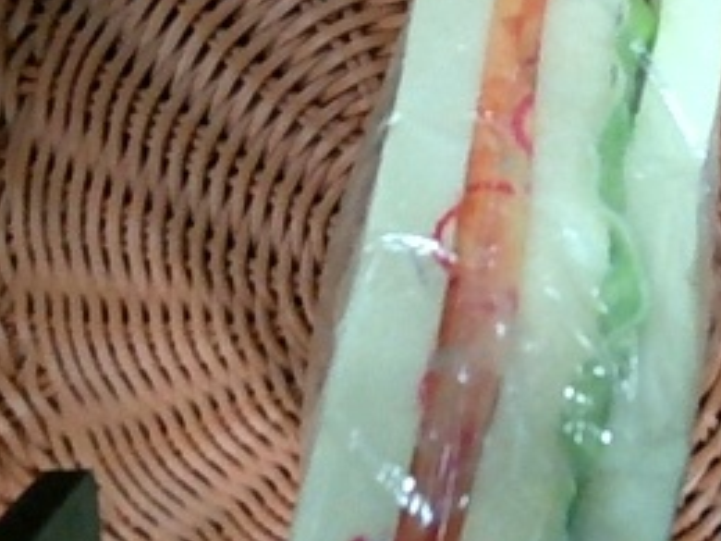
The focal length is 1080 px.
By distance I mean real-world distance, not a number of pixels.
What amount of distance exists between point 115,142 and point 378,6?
0.216 ft

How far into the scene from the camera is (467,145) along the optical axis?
15.2 centimetres

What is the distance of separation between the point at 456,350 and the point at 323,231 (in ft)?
0.306

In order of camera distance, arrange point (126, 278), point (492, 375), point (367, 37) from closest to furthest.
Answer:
point (492, 375) → point (367, 37) → point (126, 278)

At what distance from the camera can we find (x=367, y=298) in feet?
0.474

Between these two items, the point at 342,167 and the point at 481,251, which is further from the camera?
the point at 342,167

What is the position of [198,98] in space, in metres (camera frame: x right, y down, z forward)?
(-0.034, -0.037, 0.231)

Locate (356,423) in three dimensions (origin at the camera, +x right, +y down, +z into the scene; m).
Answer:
(0.000, 0.019, 0.138)

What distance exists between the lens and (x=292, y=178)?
9.04 inches

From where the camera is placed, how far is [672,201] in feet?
0.503

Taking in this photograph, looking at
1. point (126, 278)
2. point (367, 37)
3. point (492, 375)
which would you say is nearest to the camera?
point (492, 375)

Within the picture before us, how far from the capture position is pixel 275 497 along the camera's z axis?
25.8 centimetres

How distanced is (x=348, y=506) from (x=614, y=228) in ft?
0.171

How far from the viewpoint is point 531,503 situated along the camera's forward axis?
134 mm

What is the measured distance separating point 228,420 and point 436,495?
4.95 inches

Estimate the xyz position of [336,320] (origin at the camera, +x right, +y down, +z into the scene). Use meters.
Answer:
(-0.003, 0.007, 0.154)

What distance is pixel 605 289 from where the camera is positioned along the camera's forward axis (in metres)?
0.145

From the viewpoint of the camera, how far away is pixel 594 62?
15.7 centimetres

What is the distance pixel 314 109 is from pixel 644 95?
0.277 feet

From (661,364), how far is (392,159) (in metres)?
0.047

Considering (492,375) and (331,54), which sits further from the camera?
(331,54)

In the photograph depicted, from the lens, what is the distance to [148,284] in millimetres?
248

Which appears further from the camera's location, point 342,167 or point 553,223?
point 342,167
